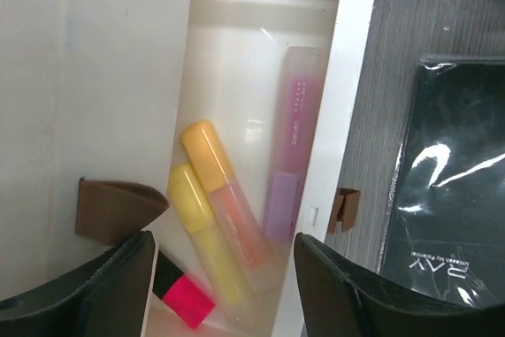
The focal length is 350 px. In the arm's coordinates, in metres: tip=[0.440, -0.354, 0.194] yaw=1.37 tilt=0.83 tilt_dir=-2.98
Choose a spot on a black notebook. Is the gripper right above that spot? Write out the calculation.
Black notebook: pixel (447, 250)
Spot straight below the gripper: (270, 209)
Gap right in the image: about 0.124 m
Gap up in the image: about -0.039 m
Image right, in the arm's axes = (cos(yaw), sin(yaw)) = (cos(1.37), sin(1.37)) = (0.199, 0.980)
Image up, in the arm's axes = (-sin(yaw), cos(yaw)) = (-0.980, 0.199)
Move = gap right * image right + gap up * image up = 0.124 * (0.199, 0.980) + (-0.039) * (-0.980, 0.199) = (0.063, 0.114) m
New position = tip + move = (0.440, -0.354) + (0.063, 0.114) = (0.503, -0.240) m
Length of the move = sqrt(0.063^2 + 0.114^2) = 0.130 m
Lined up (within 0.02 m)? 0.130 >= 0.02, so no
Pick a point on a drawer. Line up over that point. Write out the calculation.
Drawer: pixel (80, 79)
Spot straight below the gripper: (270, 209)
Gap right in the image: about -0.027 m
Gap up in the image: about 0.059 m
Image right, in the arm's axes = (cos(yaw), sin(yaw)) = (cos(1.37), sin(1.37)) = (0.199, 0.980)
Image up, in the arm's axes = (-sin(yaw), cos(yaw)) = (-0.980, 0.199)
Move = gap right * image right + gap up * image up = -0.027 * (0.199, 0.980) + 0.059 * (-0.980, 0.199) = (-0.063, -0.015) m
New position = tip + move = (0.440, -0.354) + (-0.063, -0.015) = (0.377, -0.369) m
Length of the move = sqrt((-0.063)^2 + (-0.015)^2) = 0.065 m
Lined up to begin with (within 0.02 m)? 0.065 >= 0.02, so no
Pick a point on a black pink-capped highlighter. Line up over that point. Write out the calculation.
Black pink-capped highlighter: pixel (175, 290)
Spot straight below the gripper: (270, 209)
Gap right in the image: about -0.064 m
Gap up in the image: about -0.060 m
Image right, in the arm's axes = (cos(yaw), sin(yaw)) = (cos(1.37), sin(1.37)) = (0.199, 0.980)
Image up, in the arm's axes = (-sin(yaw), cos(yaw)) = (-0.980, 0.199)
Move = gap right * image right + gap up * image up = -0.064 * (0.199, 0.980) + (-0.060) * (-0.980, 0.199) = (0.046, -0.075) m
New position = tip + move = (0.440, -0.354) + (0.046, -0.075) = (0.486, -0.429) m
Length of the move = sqrt(0.046^2 + (-0.075)^2) = 0.088 m
Lined up to begin with (within 0.02 m)? 0.088 >= 0.02, so no
